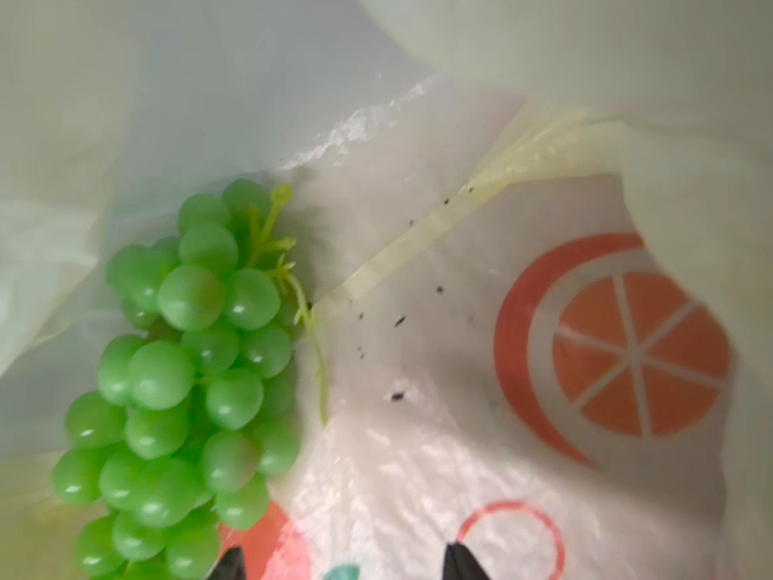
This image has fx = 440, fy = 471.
<question>Distance of the bright green bumpy fruit at (190,293) from the lens?</question>
<answer>5.1 in from the camera.</answer>
<question>What would you say the width of the bright green bumpy fruit at (190,293) is?</question>
<answer>Around 0.7 in across.</answer>
